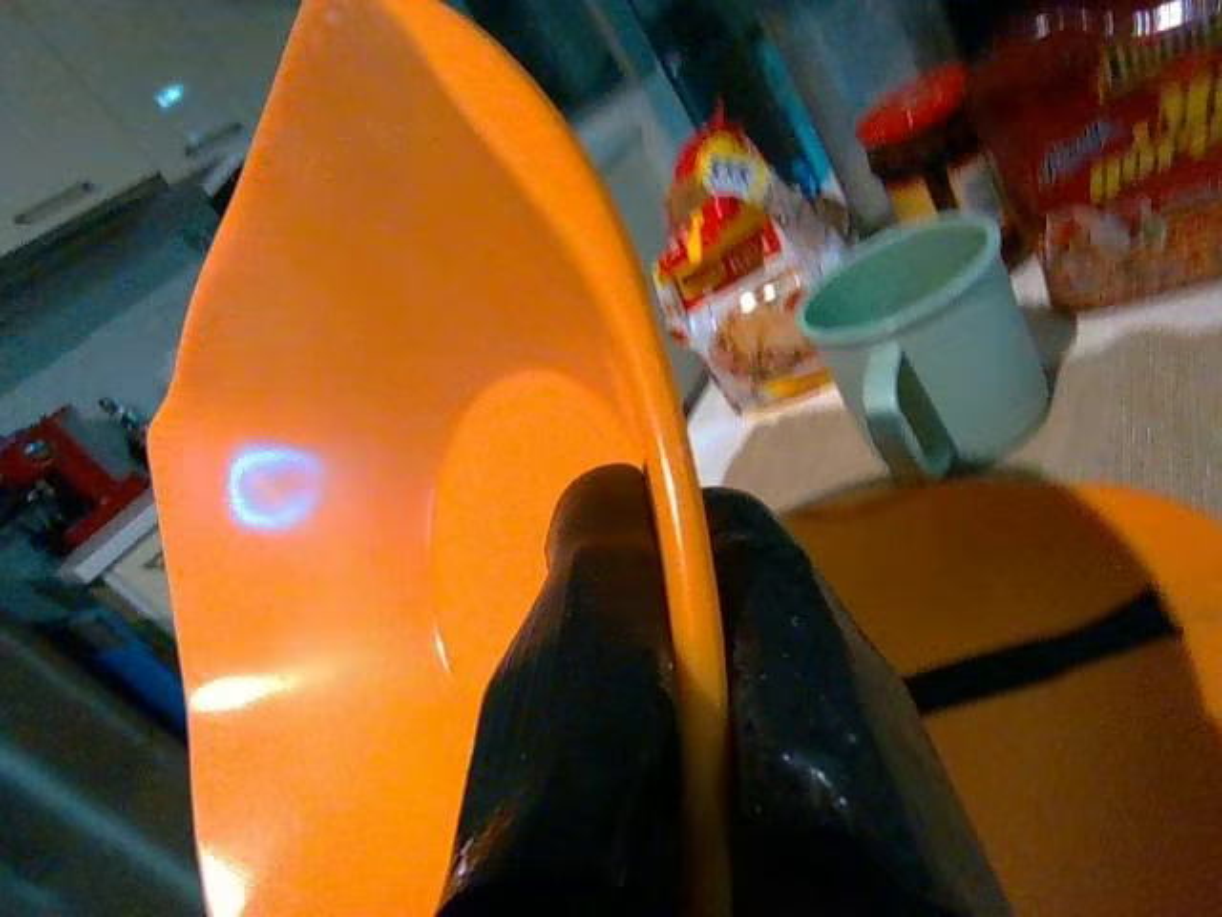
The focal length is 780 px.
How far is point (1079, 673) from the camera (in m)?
0.20
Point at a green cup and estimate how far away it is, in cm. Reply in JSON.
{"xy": [919, 329], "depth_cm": 27.4}
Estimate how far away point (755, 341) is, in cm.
41.0
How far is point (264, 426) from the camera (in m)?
0.19
